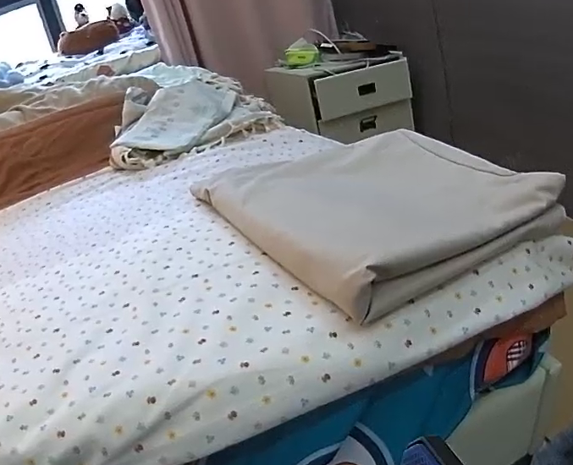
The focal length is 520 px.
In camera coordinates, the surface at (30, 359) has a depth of 486 millimeters.
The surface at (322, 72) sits 1840 millimeters from the camera.
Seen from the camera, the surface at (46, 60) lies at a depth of 2438 millimeters.
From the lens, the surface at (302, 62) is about 1973 millimeters away.
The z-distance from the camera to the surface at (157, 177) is 979 millimeters.
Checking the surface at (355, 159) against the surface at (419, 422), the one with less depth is the surface at (419, 422).
